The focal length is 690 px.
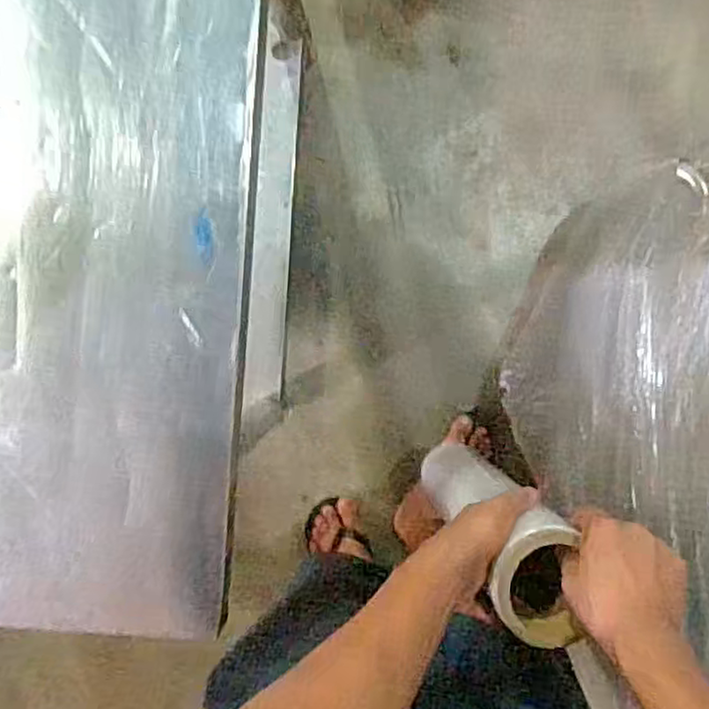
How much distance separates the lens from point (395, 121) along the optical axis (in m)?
1.235

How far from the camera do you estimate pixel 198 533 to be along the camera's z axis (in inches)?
20.88

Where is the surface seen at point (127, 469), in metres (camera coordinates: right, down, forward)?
(-0.167, 0.086, 0.525)

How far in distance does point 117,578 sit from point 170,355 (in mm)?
176

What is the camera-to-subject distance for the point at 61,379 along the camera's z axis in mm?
528

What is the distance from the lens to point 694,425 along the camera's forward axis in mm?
612

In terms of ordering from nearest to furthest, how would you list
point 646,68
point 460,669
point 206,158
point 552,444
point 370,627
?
1. point 370,627
2. point 206,158
3. point 460,669
4. point 552,444
5. point 646,68

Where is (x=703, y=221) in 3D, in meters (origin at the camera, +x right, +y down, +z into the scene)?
(0.416, -0.158, 0.792)

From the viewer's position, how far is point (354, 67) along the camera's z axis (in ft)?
4.012

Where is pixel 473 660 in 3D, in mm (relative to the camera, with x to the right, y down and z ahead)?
(109, 278, 609)

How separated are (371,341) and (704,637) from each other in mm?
802

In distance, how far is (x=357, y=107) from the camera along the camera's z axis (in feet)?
4.036

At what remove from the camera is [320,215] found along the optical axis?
123.5cm

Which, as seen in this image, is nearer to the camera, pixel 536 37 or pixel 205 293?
pixel 205 293

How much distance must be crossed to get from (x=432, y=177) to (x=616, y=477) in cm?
67.2

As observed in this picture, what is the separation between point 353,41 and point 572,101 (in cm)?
40.1

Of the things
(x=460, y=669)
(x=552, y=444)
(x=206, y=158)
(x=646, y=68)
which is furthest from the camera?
(x=646, y=68)

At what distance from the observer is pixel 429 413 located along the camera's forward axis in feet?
4.178

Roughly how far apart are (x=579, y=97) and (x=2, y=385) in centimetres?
107.3

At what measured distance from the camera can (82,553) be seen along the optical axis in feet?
1.744

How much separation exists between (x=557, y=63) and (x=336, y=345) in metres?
0.638

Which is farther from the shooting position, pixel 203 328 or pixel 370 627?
pixel 203 328
